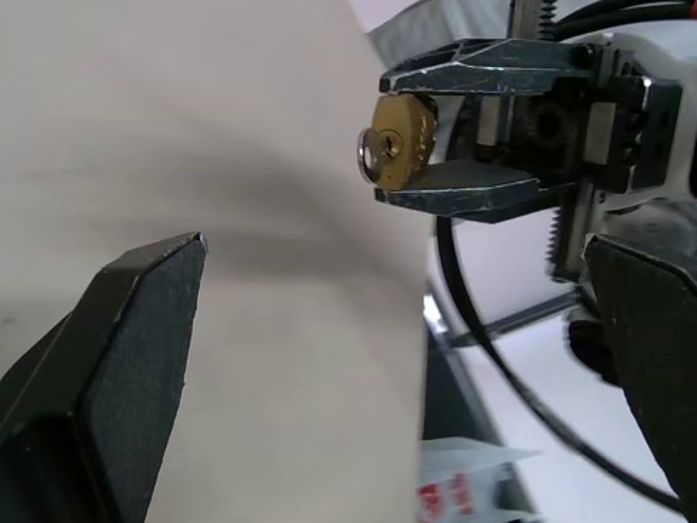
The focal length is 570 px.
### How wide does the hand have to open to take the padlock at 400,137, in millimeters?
About 17 mm

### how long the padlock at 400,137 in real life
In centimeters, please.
About 2.5 cm

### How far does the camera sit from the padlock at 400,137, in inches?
About 5.4 in

